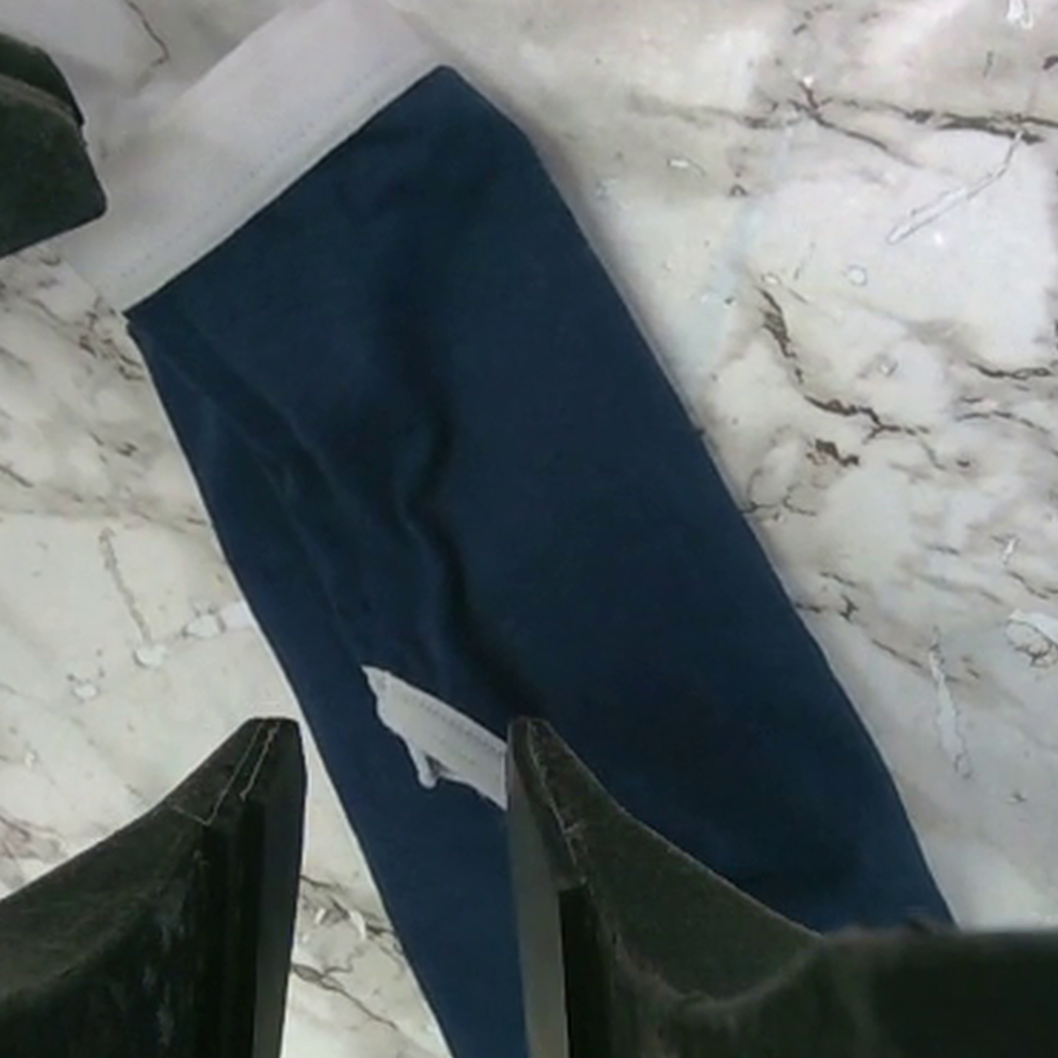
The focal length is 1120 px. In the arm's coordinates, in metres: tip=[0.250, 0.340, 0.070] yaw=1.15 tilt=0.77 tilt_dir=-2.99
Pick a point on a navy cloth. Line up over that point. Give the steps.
Navy cloth: pixel (469, 497)
Going straight down, the gripper lands at: (525, 666)
Error right in the image ≈ -0.010 m
Error up in the image ≈ 0.027 m
Image right, in the arm's axes = (cos(yaw), sin(yaw)) = (cos(1.15), sin(1.15)) = (0.408, 0.913)
Image up, in the arm's axes = (-sin(yaw), cos(yaw)) = (-0.913, 0.408)
Move = error right * image right + error up * image up = -0.010 * (0.408, 0.913) + 0.027 * (-0.913, 0.408) = (-0.029, 0.002) m
Target = tip + move = (0.250, 0.340) + (-0.029, 0.002) = (0.221, 0.342) m
Length of the move = sqrt((-0.029)^2 + 0.002^2) = 0.029 m
Lined up before moving (within 0.02 m)? 0.029 >= 0.02, so no
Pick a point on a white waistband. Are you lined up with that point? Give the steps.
White waistband: pixel (303, 84)
Going straight down, the gripper lands at: (525, 666)
Error right in the image ≈ -0.032 m
Error up in the image ≈ 0.091 m
Image right, in the arm's axes = (cos(yaw), sin(yaw)) = (cos(1.15), sin(1.15)) = (0.408, 0.913)
Image up, in the arm's axes = (-sin(yaw), cos(yaw)) = (-0.913, 0.408)
Move = error right * image right + error up * image up = -0.032 * (0.408, 0.913) + 0.091 * (-0.913, 0.408) = (-0.096, 0.008) m
Target = tip + move = (0.250, 0.340) + (-0.096, 0.008) = (0.154, 0.348) m
Length of the move = sqrt((-0.096)^2 + 0.008^2) = 0.096 m
Lined up (within 0.02 m)? 0.096 >= 0.02, so no
